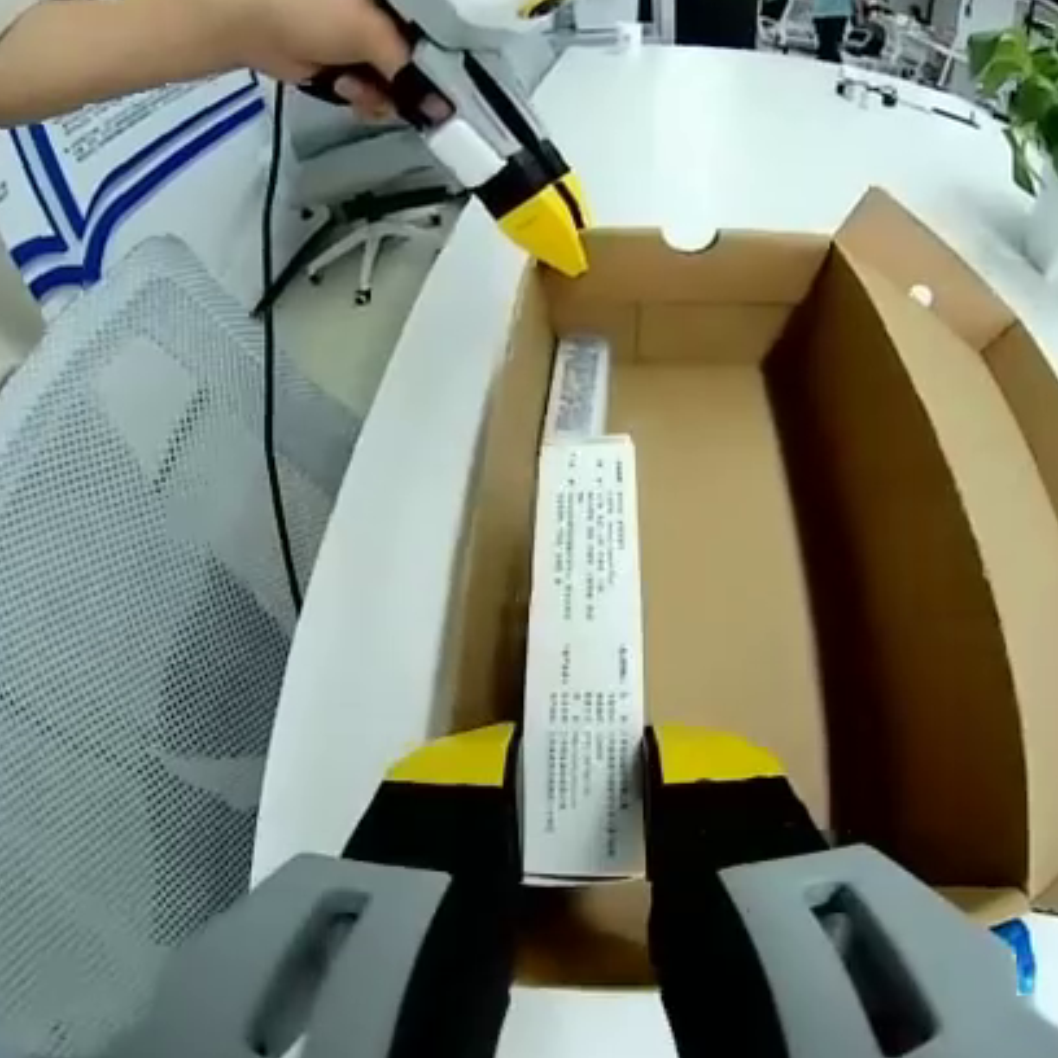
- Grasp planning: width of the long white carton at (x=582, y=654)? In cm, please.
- Approximately 2.6 cm
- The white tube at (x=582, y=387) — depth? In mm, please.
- Approximately 262 mm
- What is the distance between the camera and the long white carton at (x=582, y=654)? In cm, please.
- Approximately 12.1 cm
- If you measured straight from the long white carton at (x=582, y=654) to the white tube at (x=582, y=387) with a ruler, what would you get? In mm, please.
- Approximately 166 mm
